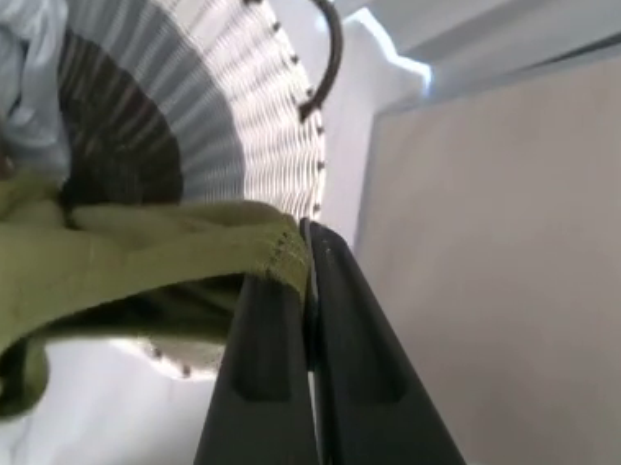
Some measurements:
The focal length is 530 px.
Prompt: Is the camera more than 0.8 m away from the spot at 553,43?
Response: Yes.

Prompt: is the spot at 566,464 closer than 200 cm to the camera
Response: Yes.

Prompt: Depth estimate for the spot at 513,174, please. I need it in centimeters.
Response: Approx. 107.4 cm.

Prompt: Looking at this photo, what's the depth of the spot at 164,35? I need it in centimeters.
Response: Approx. 65.3 cm.

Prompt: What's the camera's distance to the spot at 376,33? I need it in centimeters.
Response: Approx. 139.7 cm.

